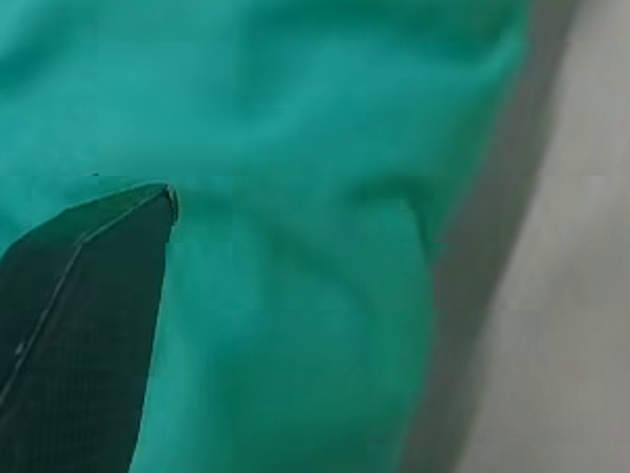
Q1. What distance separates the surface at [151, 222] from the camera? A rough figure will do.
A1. 95 mm

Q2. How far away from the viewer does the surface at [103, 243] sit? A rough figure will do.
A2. 81 mm

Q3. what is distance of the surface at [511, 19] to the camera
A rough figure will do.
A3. 119 mm

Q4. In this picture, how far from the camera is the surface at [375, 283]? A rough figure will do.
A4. 116 mm

